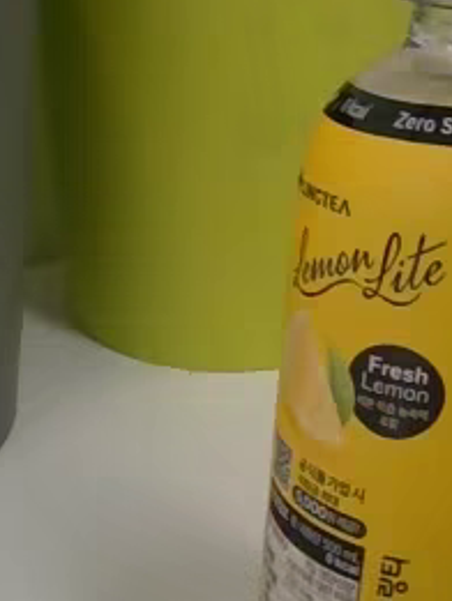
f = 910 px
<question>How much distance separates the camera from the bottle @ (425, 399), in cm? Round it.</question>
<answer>The camera is 17 centimetres from the bottle @ (425, 399).</answer>
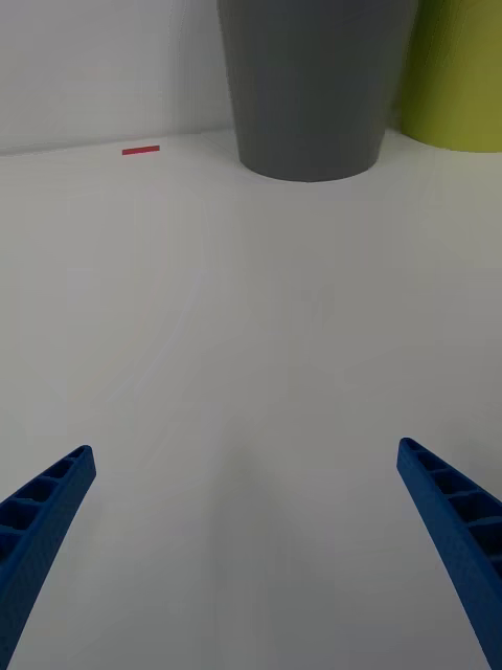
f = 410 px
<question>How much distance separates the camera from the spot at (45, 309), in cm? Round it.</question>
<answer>The camera is 28 centimetres from the spot at (45, 309).</answer>
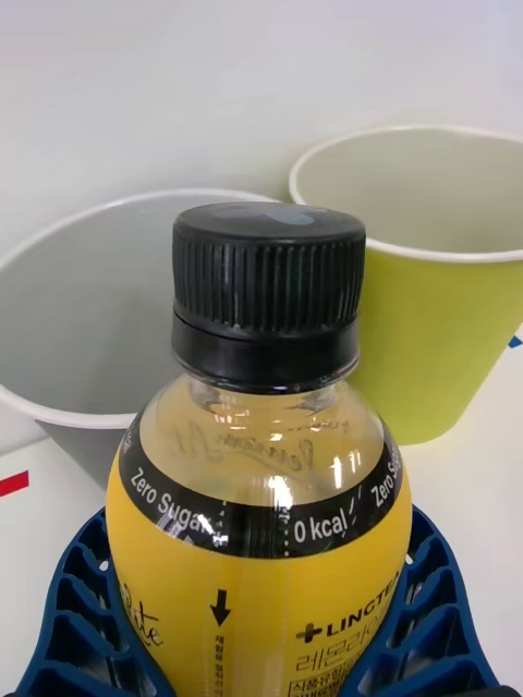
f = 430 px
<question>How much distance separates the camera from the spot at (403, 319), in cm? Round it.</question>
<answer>The camera is 29 centimetres from the spot at (403, 319).</answer>
